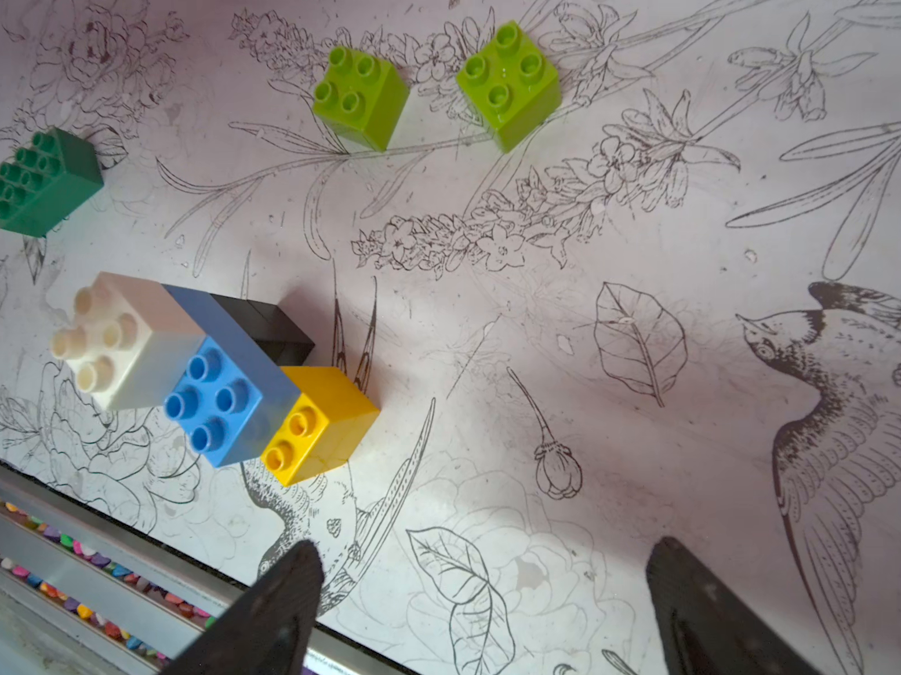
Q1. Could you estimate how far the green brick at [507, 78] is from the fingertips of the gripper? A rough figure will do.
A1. I estimate 16 cm.

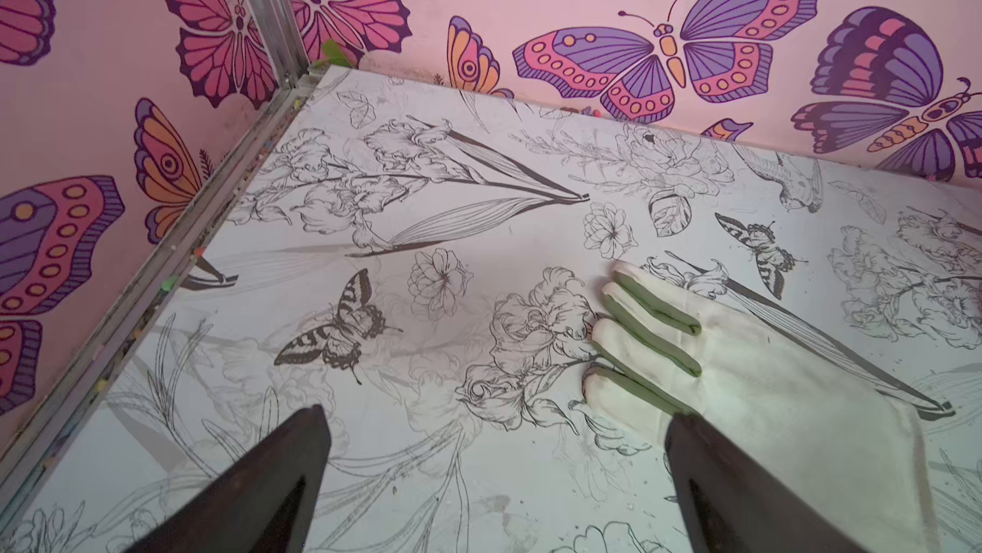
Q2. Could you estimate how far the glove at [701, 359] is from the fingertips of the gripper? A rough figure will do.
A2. I estimate 25 cm.

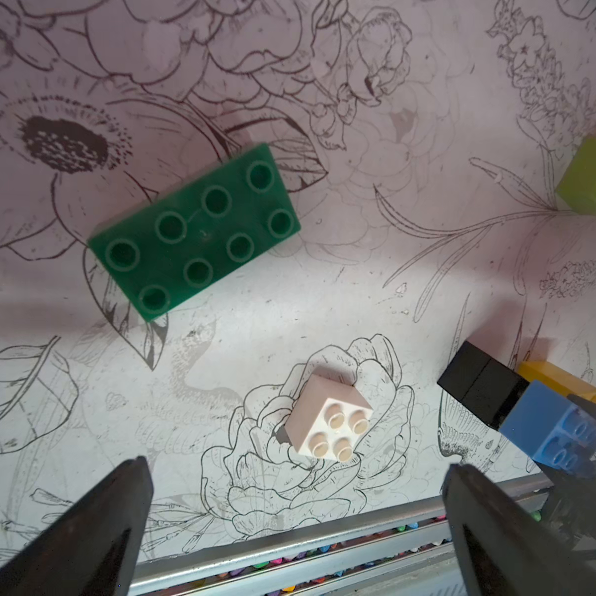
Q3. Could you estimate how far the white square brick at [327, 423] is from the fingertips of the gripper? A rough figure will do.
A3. I estimate 6 cm.

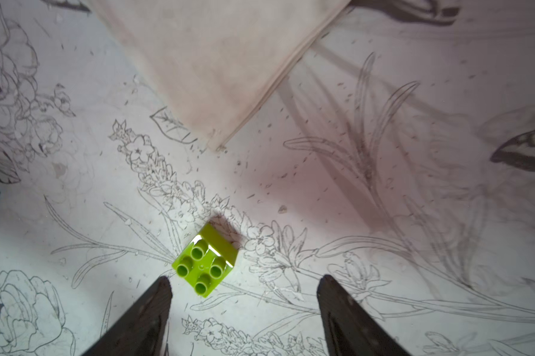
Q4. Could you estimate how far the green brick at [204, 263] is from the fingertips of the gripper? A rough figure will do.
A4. I estimate 5 cm.

